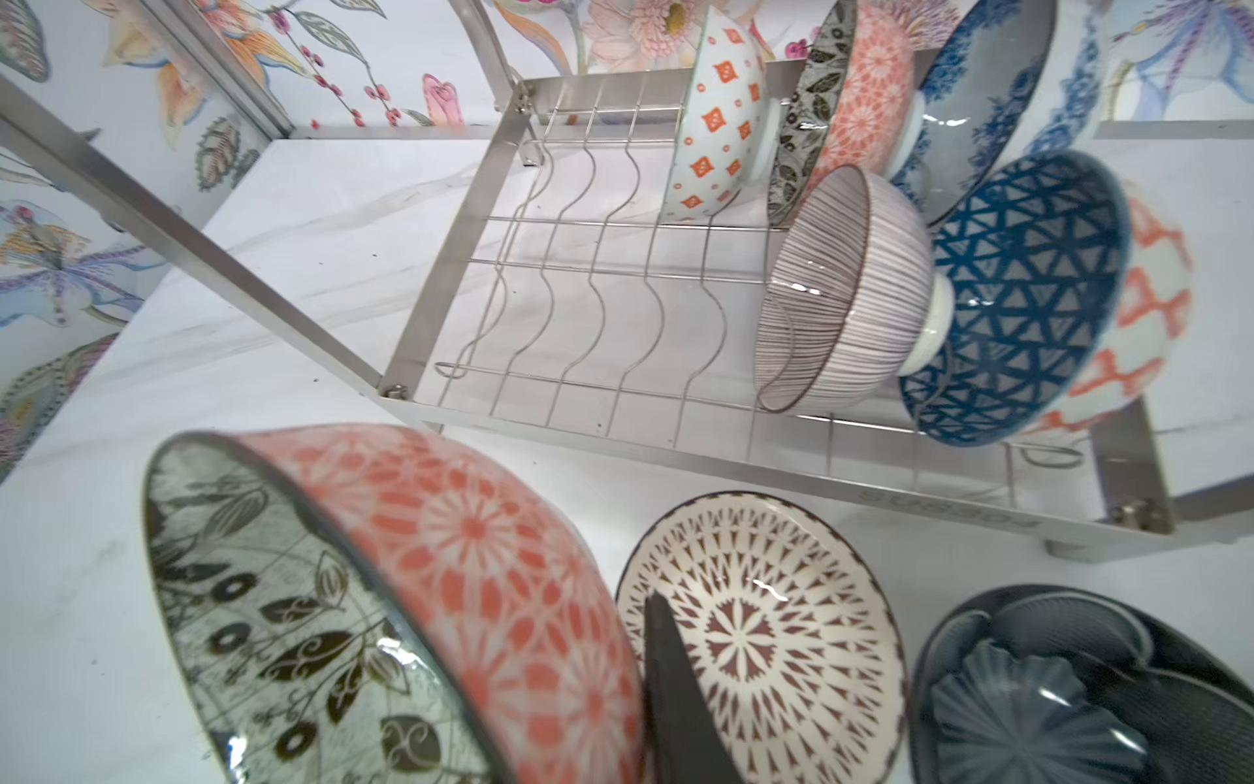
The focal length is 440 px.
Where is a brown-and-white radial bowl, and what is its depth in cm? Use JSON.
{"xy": [859, 300], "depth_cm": 16.0}
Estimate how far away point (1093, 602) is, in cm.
16.1
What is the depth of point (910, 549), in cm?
22.9
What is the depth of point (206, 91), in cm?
53.8
